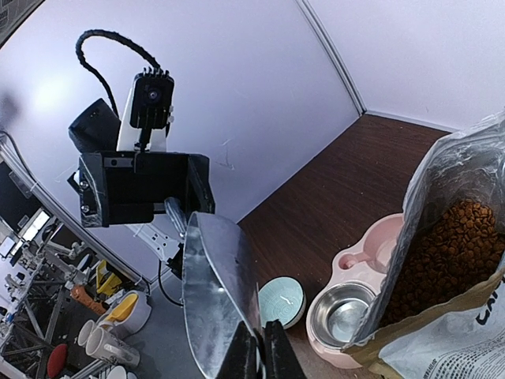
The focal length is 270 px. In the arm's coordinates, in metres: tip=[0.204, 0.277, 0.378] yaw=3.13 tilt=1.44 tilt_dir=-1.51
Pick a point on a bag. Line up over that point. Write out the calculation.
Bag: at (454, 339)
Going straight down, the gripper lands at: (260, 331)
Offset right in the image: about 0.079 m
Offset up in the image: about 0.002 m
Image right, in the arm's axes = (cos(yaw), sin(yaw)) = (cos(3.13), sin(3.13)) = (-1.000, 0.012)
Image up, in the arm's axes = (-sin(yaw), cos(yaw)) = (-0.012, -1.000)
Move = offset right * image right + offset up * image up = 0.079 * (-1.000, 0.012) + 0.002 * (-0.012, -1.000) = (-0.079, -0.001) m
Goal = tip + move = (0.204, 0.277) + (-0.079, -0.001) = (0.125, 0.276) m
Length of the move = sqrt((-0.079)^2 + (-0.001)^2) = 0.079 m
Lined up before moving (within 0.02 m)? 0.079 >= 0.02, so no
